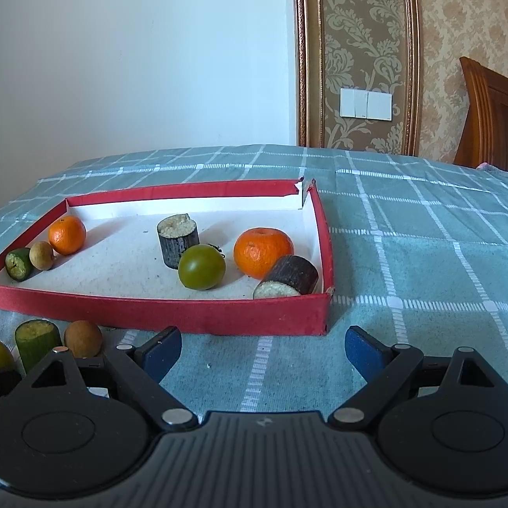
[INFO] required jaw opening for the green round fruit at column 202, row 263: 34 mm.
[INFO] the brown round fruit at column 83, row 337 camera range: 152 mm.
